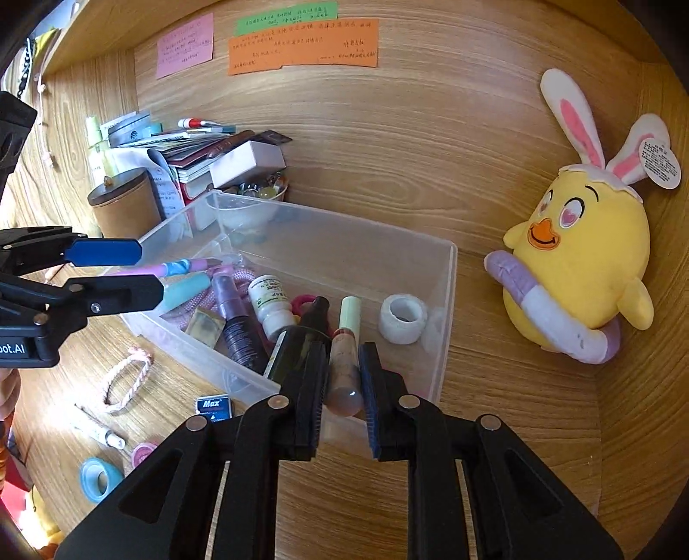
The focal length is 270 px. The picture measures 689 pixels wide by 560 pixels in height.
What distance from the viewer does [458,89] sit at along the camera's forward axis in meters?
0.201

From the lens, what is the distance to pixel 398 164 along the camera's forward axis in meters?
0.283

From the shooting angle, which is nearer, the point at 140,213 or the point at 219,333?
the point at 219,333

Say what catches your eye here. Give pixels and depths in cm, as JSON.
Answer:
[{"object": "wooden worktop", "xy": [495, 387], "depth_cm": 18.2}, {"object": "peachy-pink cosmetic tube", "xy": [344, 366], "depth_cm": 11.1}]

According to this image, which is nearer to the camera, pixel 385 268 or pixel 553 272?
pixel 553 272

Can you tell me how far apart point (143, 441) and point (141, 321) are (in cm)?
9.6

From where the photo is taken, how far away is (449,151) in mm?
252

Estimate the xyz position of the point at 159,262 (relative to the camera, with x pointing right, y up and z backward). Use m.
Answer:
(-0.173, 0.023, -0.213)

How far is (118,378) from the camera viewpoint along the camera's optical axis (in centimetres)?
16.8

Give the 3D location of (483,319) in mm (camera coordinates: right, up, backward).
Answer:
(143, -33, -236)

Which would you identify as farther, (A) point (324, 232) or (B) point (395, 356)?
(A) point (324, 232)

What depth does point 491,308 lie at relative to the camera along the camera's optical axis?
0.814 feet

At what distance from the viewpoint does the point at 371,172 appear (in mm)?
302

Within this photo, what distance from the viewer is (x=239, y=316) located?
18.3 cm

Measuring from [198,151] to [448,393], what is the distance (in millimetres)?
371

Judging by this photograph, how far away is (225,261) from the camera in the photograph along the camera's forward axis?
22.5 cm

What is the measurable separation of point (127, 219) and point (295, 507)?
1.089ft

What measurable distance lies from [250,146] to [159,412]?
27.9 cm
